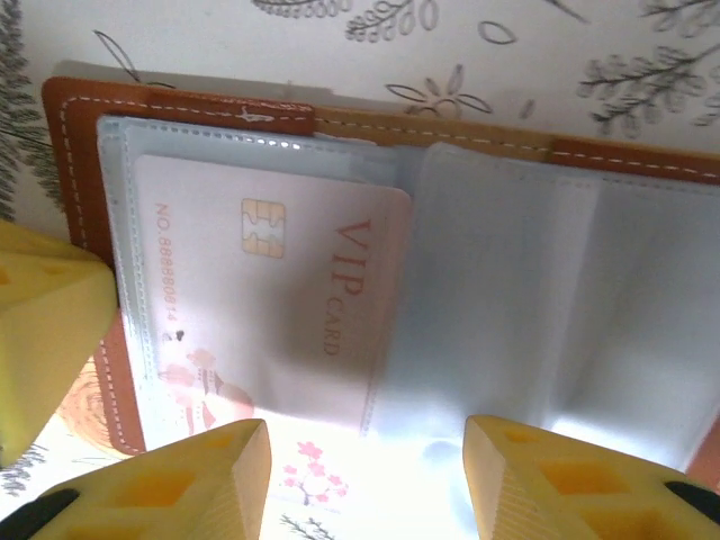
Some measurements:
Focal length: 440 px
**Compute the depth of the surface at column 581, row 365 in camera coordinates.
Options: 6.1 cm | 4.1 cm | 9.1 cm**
9.1 cm

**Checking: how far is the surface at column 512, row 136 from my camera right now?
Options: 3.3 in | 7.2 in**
3.3 in

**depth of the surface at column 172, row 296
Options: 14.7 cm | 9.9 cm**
9.9 cm

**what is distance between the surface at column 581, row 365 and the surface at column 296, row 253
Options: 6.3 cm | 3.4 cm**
6.3 cm

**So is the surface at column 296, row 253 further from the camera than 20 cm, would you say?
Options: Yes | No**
No

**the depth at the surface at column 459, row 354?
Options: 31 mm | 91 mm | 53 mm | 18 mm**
91 mm

